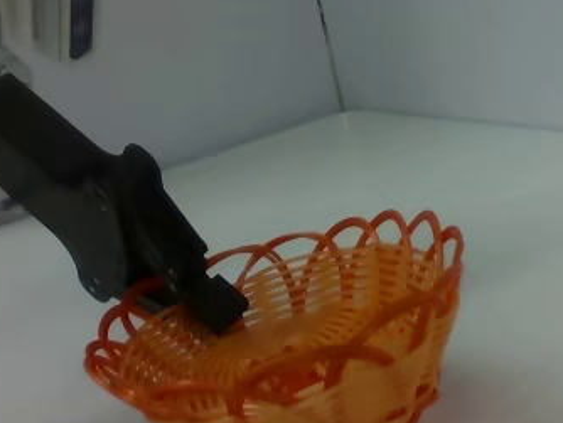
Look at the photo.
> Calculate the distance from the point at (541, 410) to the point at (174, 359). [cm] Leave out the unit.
13.7
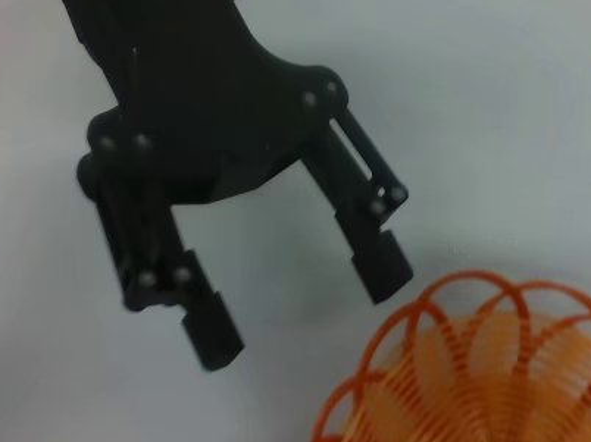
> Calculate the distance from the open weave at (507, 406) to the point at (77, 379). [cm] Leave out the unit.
16.1
